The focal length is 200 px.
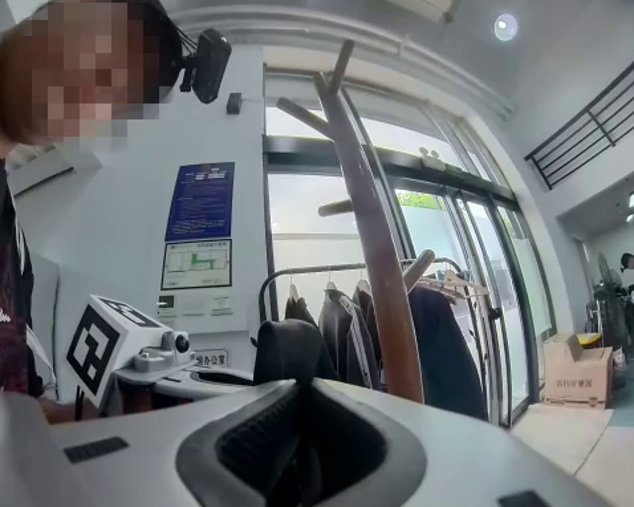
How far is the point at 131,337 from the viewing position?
0.112 m

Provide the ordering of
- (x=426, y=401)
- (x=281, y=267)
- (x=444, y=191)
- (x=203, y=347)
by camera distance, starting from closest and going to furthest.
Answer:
(x=426, y=401), (x=203, y=347), (x=281, y=267), (x=444, y=191)

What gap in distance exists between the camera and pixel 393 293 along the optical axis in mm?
171

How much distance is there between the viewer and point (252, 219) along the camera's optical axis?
34.31 inches

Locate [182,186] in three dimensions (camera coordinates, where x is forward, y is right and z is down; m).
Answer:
(0.862, -0.650, -0.348)

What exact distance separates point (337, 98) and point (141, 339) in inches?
15.81

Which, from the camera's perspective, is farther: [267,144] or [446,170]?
[446,170]

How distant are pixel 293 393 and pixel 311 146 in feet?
5.556

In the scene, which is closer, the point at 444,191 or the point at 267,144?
the point at 267,144

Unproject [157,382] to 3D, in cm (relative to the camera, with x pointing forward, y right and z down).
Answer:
(10.1, -11.7, 9.0)

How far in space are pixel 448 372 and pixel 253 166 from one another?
1.214 metres

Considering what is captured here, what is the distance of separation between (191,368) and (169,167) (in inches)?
45.17

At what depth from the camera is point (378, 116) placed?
97.91 inches

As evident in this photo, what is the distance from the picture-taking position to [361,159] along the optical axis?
230mm

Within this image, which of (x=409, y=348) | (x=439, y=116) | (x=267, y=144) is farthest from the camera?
(x=439, y=116)

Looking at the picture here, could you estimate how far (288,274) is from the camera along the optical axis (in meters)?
0.786

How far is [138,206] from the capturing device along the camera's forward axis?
2.571 feet

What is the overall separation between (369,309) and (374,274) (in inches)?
21.63

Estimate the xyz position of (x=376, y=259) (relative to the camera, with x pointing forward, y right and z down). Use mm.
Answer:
(187, 56, 5)

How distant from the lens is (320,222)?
54.70 inches

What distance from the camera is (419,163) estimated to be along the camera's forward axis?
1800 millimetres

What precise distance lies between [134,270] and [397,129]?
3.072 meters

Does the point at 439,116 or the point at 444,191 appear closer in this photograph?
the point at 444,191
